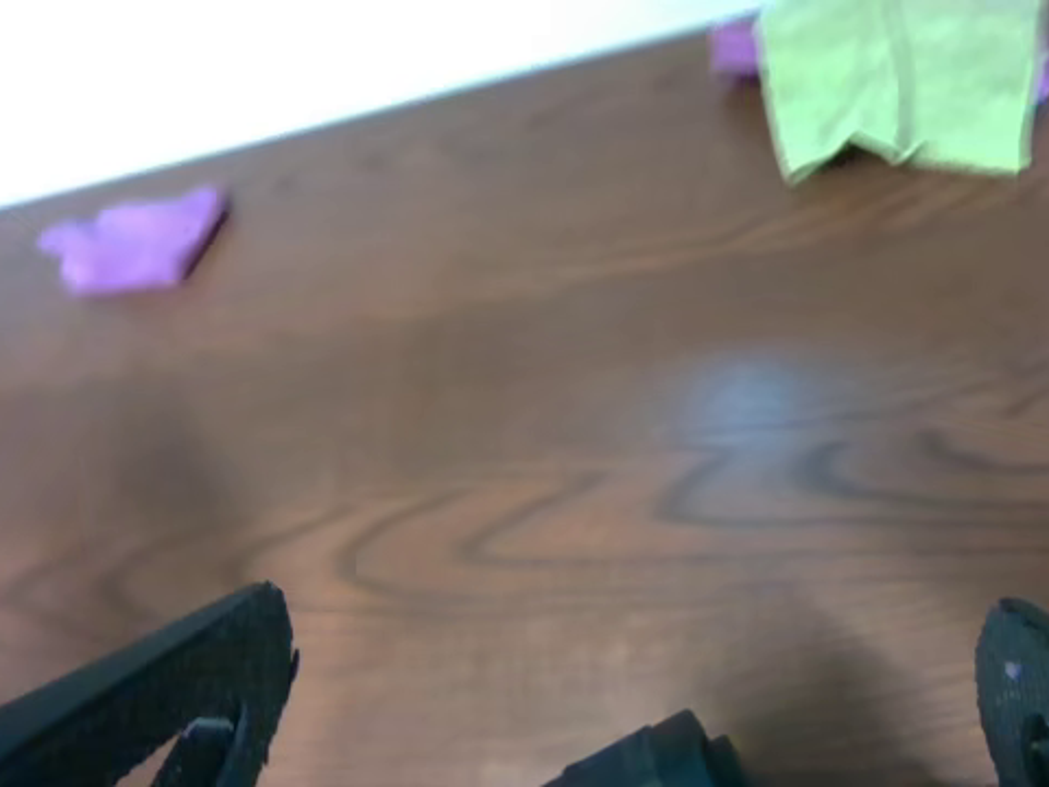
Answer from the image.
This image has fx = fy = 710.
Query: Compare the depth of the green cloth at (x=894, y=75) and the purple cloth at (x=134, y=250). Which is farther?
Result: The purple cloth.
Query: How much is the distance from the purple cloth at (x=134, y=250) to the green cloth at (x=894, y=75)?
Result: 30.2 inches.
